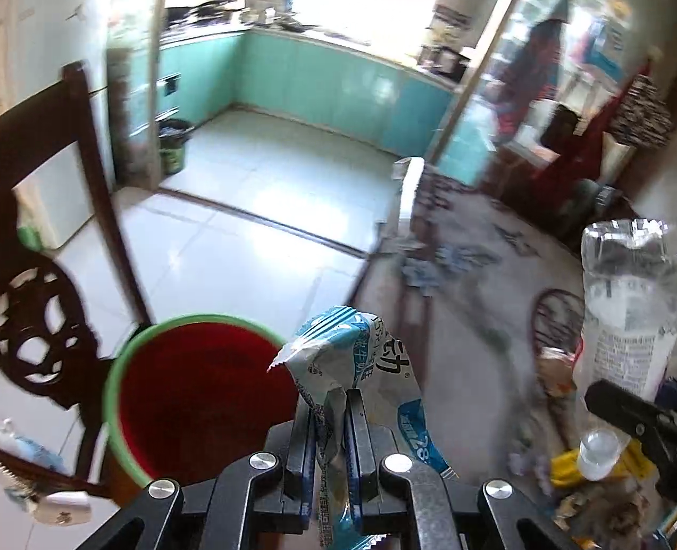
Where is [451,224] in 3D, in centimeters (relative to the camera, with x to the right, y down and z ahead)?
(20.2, -9.4, 55.9)

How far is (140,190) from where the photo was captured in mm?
1501

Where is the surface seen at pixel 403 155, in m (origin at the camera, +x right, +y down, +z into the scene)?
(0.528, -0.972, 2.499)

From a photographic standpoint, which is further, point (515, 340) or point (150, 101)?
point (150, 101)

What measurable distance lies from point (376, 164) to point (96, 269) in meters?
1.959

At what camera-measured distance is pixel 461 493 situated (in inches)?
2.51

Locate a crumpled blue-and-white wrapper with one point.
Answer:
[351,358]

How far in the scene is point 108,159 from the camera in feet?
4.202

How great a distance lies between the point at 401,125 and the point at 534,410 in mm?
2403

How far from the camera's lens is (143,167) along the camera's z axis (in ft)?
4.770

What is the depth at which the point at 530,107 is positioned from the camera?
86.7cm

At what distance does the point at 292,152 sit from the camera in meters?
2.152

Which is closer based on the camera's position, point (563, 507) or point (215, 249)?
point (563, 507)

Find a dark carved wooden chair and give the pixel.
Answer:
(22, 293)

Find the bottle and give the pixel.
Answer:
[628, 314]

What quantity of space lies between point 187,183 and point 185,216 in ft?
0.967

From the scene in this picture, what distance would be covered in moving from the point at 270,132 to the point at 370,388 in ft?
8.209

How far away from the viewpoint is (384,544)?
0.656ft

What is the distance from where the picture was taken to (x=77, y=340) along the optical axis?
13.64 inches

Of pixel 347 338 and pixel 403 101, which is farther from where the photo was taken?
pixel 403 101
